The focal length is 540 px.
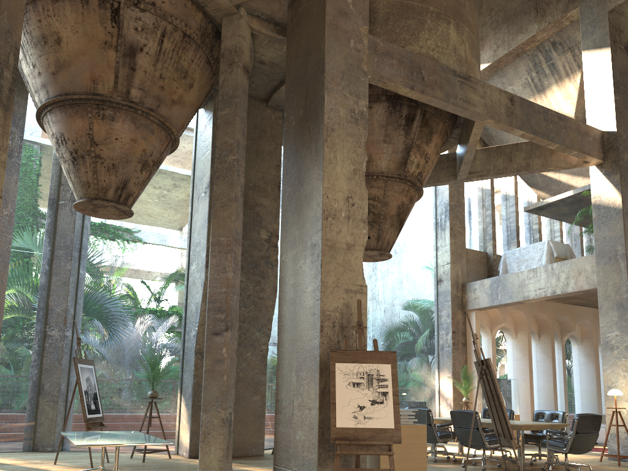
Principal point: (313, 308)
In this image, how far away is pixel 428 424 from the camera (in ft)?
29.7

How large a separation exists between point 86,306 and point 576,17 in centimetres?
3490

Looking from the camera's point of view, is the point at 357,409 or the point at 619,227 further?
the point at 619,227

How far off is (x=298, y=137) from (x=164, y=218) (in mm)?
45239

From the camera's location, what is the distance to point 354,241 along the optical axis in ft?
20.5

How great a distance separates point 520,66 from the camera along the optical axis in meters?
13.3

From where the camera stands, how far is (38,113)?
24.7 feet

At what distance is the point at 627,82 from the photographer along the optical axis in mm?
10812

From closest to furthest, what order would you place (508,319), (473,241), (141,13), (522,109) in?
(141,13) < (522,109) < (508,319) < (473,241)

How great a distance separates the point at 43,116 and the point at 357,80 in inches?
173

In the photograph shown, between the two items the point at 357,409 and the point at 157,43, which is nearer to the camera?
the point at 357,409

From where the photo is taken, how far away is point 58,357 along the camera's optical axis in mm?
9554

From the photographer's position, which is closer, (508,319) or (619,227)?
(619,227)

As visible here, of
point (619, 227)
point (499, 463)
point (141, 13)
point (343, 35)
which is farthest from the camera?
point (619, 227)

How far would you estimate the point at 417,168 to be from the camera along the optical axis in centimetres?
967

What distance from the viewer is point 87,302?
125 ft

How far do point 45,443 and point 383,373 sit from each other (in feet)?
22.3

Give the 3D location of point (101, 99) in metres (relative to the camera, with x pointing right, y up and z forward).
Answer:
(-2.81, 2.77, 7.14)

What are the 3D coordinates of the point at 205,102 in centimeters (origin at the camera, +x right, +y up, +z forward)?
(-199, 378, 989)

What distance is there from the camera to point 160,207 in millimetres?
48079

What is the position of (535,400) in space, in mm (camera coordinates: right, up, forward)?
(21068, -8722, 51216)

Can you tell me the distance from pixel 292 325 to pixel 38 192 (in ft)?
150

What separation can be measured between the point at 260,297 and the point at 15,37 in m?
5.07
